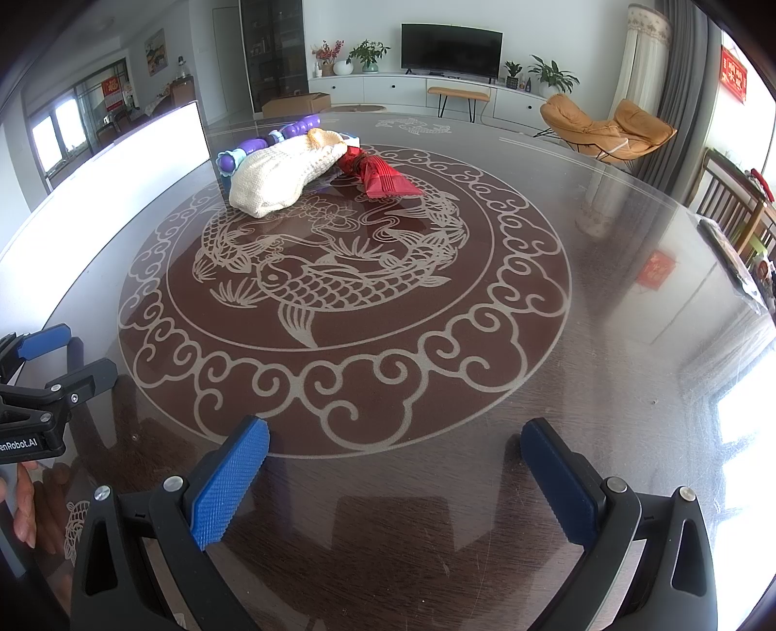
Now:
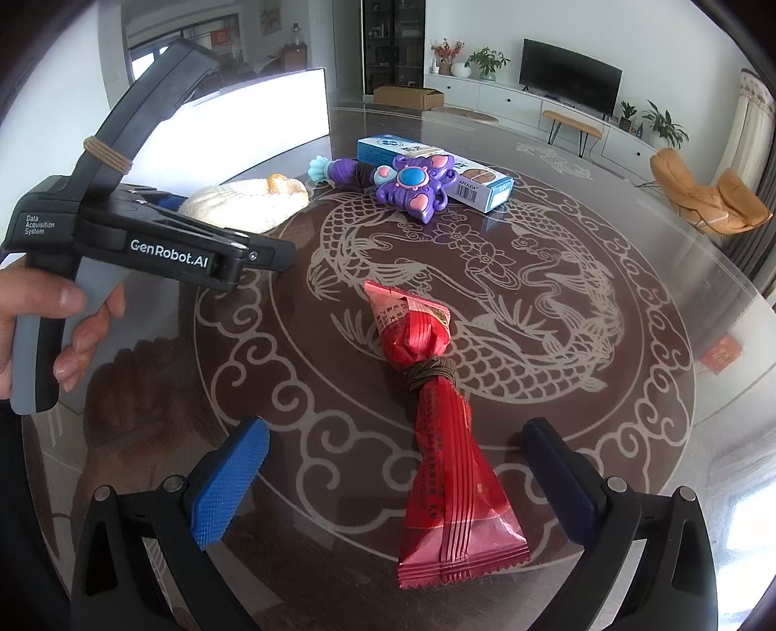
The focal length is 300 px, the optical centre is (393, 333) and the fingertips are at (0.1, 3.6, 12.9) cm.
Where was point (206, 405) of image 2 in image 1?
[131, 382]
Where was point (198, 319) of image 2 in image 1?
[120, 326]
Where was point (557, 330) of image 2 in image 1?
[393, 249]
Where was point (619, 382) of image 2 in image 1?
[465, 274]
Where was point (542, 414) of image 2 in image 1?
[382, 313]
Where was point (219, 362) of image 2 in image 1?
[137, 349]
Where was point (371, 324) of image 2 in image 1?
[238, 286]
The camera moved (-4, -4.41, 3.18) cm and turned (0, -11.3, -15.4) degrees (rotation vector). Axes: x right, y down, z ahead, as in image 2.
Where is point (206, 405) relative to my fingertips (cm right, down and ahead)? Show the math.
Match in image 1: (131, 382)
Lens distortion: too large to triangulate
Depth by eye ≈ 12.0 cm
Right of the camera ≈ -8.9 cm
Down from the camera ≈ 3.4 cm
Offset = (right, down, depth) - fingertips = (-8.9, 3.4, 12.0) - (0.1, 3.6, 12.9) = (-9.0, -0.2, -0.9) cm
Between the fingers? no
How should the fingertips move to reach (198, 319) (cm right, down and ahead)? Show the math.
Match in image 1: (120, 326)
Lens distortion: too large to triangulate
Depth by eye ≈ 15.1 cm
Right of the camera ≈ -11.6 cm
Down from the camera ≈ -0.8 cm
Offset = (right, down, depth) - fingertips = (-11.6, -0.8, 15.1) - (0.1, 3.6, 12.9) = (-11.7, -4.4, 2.2) cm
Between the fingers? no
